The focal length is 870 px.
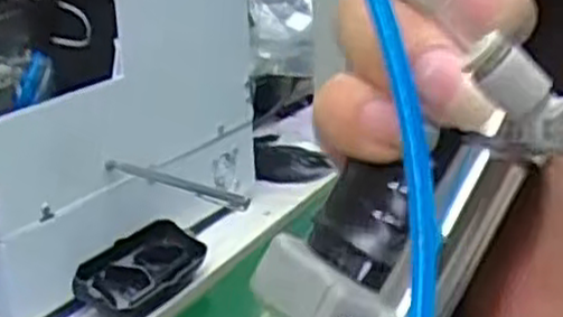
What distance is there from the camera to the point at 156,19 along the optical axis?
64.7cm

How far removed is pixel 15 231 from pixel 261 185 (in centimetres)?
28.8

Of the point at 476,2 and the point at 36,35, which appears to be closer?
the point at 476,2

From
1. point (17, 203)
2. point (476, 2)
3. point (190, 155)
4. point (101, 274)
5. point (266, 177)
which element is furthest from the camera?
point (266, 177)

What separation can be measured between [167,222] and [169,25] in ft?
0.491

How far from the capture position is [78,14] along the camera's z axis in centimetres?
64.4

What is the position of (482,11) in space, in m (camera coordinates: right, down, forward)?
(0.036, -0.026, 0.155)

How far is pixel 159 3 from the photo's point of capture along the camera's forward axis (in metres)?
0.636

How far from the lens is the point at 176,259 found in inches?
25.42

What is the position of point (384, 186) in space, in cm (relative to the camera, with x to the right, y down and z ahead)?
(2.0, 0.5, 16.7)

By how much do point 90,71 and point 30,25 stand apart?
0.057 m

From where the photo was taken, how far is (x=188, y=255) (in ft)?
2.145

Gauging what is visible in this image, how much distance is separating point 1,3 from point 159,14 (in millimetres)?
122

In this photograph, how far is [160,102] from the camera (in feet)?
2.300

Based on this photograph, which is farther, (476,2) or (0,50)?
(0,50)

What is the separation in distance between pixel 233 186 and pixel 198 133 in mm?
65

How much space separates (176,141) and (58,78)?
0.109m

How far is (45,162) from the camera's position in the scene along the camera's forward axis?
0.556 m

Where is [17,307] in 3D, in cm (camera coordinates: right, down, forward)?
(-17.5, 9.9, 57.6)

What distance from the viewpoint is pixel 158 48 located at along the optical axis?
26.01 inches

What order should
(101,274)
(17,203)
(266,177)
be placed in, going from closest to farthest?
1. (17,203)
2. (101,274)
3. (266,177)

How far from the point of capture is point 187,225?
0.682 m

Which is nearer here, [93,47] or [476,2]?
[476,2]
